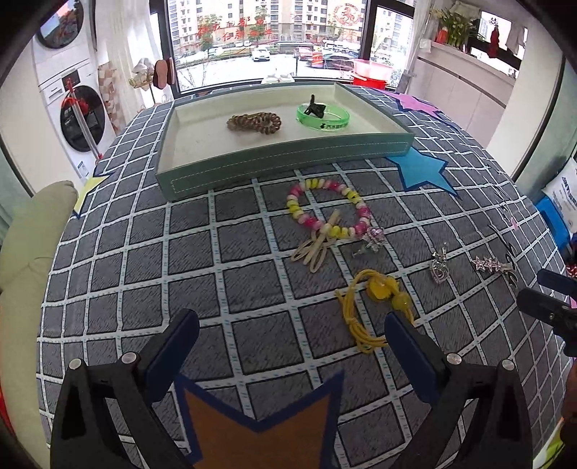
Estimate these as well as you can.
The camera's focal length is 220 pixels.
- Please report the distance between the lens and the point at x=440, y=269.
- Roughly 15.0 centimetres.
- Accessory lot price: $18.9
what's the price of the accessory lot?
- $18.9
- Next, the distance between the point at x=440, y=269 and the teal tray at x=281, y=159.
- Roughly 16.9 centimetres.
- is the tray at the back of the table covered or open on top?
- It's open on top.
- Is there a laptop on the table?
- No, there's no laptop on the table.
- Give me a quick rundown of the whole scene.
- A table with a dark checked cover and star shapes holds several bits of jewelry, including a pink and yellow beaded loop, a yellow corded piece and small silver ornaments. A shallow green and white tray with a few items in it sits toward the back. Behind the table are a window looking onto parked cars and buildings, and stacked front-loading machines on the left.
